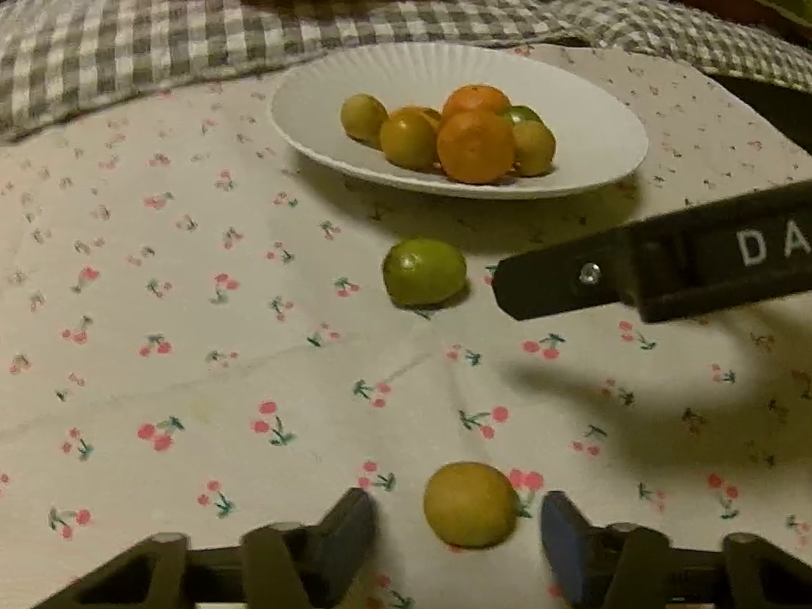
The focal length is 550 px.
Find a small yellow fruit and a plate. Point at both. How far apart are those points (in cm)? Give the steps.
Small yellow fruit: pixel (471, 504), depth ≈ 15.1 cm
Plate: pixel (604, 128), depth ≈ 30.0 cm
Offset across the image ≈ 20.3 cm
Depth offset = 30.0 − 15.1 = 14.9 cm
Straight-line distance = √(offset across the image² + depth offset²) = √(20.3² + 14.9²) = 25.2 cm
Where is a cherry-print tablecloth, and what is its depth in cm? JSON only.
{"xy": [170, 349], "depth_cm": 19.7}
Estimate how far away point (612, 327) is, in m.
0.23
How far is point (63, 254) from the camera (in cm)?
22.6
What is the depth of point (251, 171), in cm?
27.7
